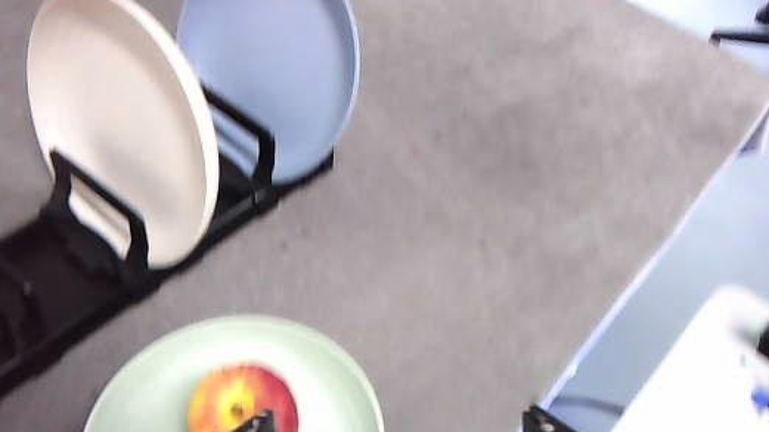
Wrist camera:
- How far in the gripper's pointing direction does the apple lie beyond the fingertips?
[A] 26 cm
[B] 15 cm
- [A]
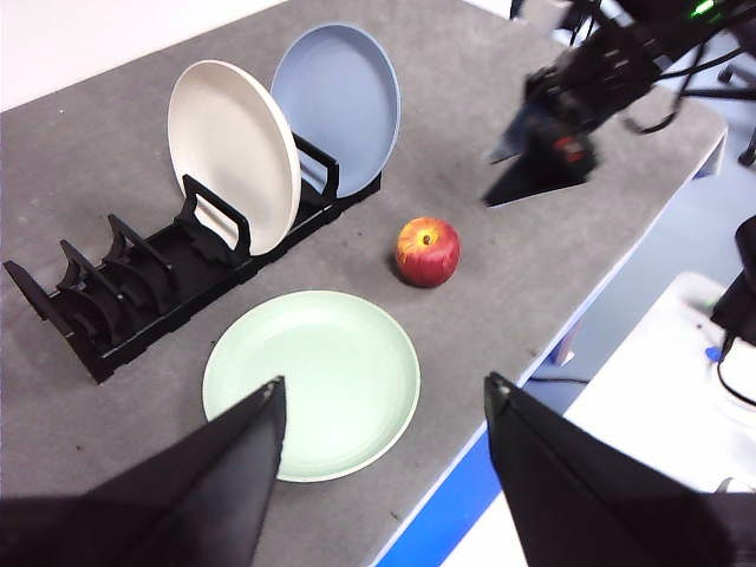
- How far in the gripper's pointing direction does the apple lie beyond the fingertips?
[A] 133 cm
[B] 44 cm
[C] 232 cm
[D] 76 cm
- [B]
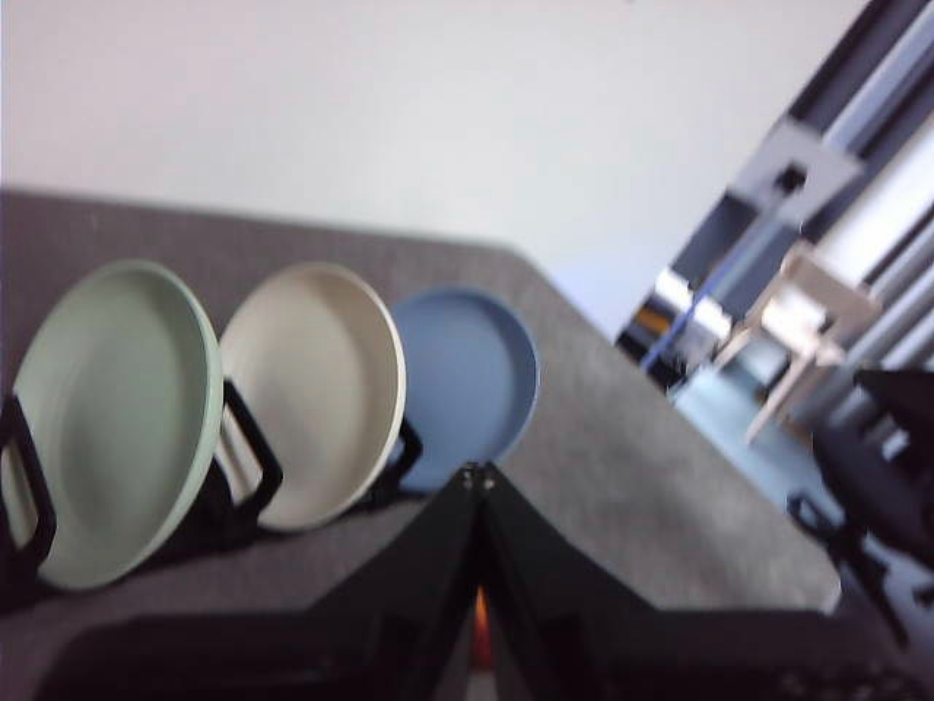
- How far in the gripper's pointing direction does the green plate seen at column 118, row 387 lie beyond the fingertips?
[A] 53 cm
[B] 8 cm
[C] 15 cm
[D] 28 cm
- [D]
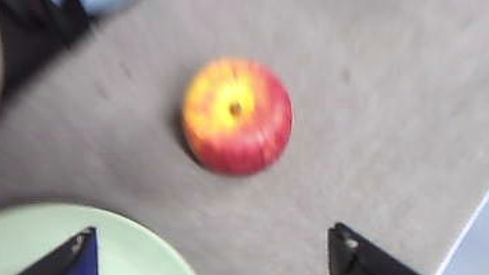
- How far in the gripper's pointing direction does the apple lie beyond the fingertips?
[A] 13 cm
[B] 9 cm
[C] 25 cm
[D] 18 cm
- [C]
